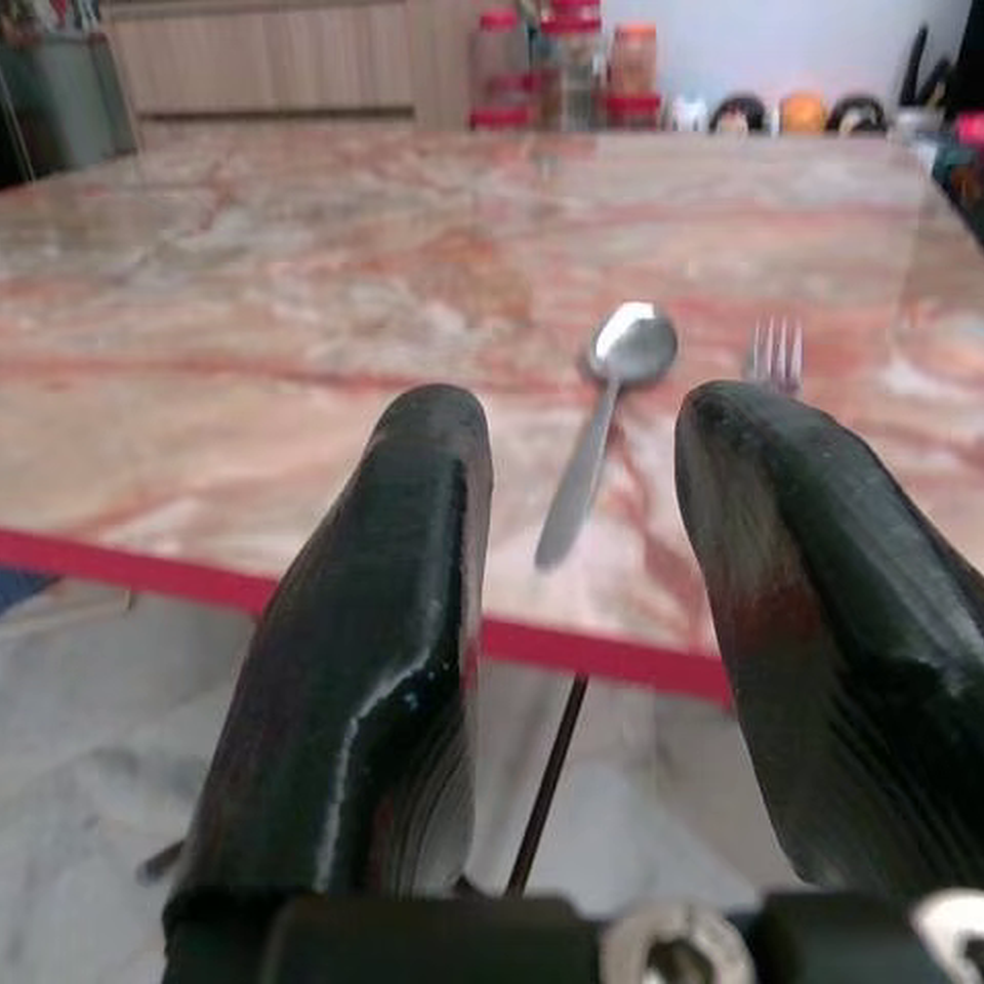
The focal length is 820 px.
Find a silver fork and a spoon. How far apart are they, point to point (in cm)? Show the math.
Silver fork: pixel (775, 339), depth ~ 40.2 cm
Spoon: pixel (636, 343), depth ~ 37.2 cm
Gap across the image ~ 7.5 cm
Depth gap = 40.2 - 37.2 = 3.0 cm
Distance = sqrt(gap across the image**2 + depth gap**2) = sqrt(7.5**2 + 3.0**2) = 8.1 cm
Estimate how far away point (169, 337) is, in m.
0.45
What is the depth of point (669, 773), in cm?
102.2
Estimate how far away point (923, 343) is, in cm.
39.8
